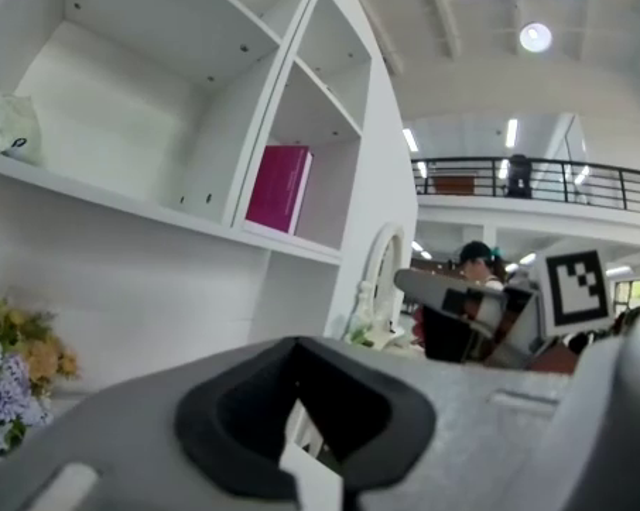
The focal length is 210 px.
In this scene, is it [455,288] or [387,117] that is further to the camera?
[387,117]

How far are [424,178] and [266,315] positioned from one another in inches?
160.87

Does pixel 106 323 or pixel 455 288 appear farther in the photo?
pixel 106 323

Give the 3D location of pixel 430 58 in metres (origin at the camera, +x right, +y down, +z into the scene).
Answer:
(2.047, -3.262, 2.641)

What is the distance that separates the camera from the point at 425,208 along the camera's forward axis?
3.503 metres

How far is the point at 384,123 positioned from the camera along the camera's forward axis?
122.4 cm

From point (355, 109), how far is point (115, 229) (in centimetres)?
64.6

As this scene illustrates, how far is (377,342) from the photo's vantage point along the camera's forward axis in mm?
1225

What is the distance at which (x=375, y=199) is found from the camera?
1196 mm

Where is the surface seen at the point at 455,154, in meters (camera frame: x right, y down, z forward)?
(2.863, -1.989, 3.843)

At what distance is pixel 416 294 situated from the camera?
0.636 ft

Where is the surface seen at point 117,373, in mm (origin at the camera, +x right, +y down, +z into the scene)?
(-441, 287, 326)

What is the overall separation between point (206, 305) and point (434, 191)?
417.4 centimetres

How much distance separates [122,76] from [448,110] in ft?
15.460

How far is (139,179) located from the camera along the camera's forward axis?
1.012ft

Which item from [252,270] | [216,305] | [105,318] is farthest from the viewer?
[252,270]

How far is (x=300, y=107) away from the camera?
406 millimetres

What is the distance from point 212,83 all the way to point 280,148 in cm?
23.7

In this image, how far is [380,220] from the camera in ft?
4.361

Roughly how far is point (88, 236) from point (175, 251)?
7.37 inches

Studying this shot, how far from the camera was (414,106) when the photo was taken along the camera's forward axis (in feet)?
11.202

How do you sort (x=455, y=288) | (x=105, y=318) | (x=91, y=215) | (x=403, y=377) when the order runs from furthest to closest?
(x=105, y=318)
(x=91, y=215)
(x=455, y=288)
(x=403, y=377)
